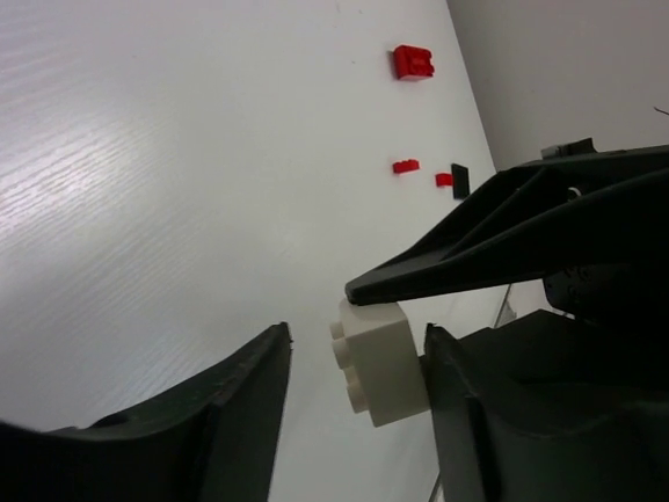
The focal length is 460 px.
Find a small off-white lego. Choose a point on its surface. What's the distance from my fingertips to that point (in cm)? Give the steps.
Where the fingertips would meet: pixel (354, 335), depth: about 14.9 cm
Small off-white lego: pixel (375, 350), depth: about 13.5 cm
Forward = object depth - fingertip depth = 13.5 - 14.9 = -1.4 cm
Right of the fingertips: about 0.7 cm
Down from the fingertips: about 0.3 cm
Distance = sqrt(forward^2 + right^2 + down^2) = sqrt((-1.4)^2 + 0.7^2 + 0.3^2) = 1.6 cm
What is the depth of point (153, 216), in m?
0.265
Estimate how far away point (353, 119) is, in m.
0.431
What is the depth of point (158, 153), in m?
0.269
